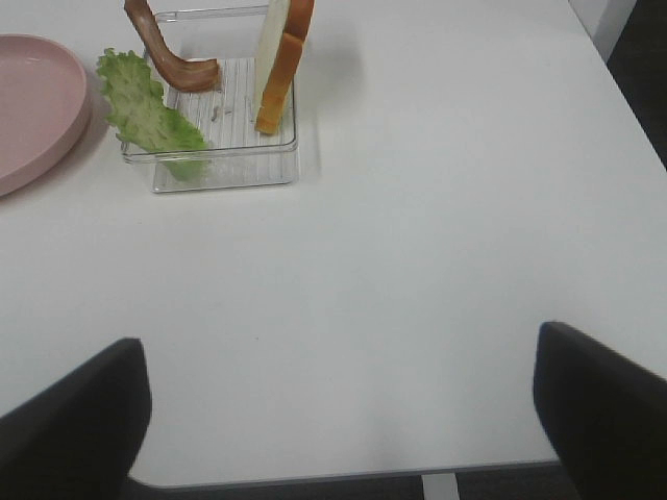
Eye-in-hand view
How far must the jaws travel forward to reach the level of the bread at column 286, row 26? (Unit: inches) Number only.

12.0

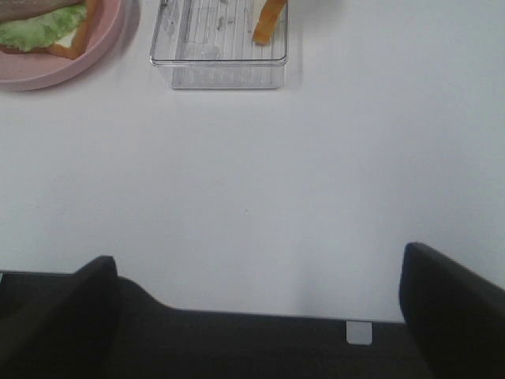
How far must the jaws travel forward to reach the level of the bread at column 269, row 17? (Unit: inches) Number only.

12.9

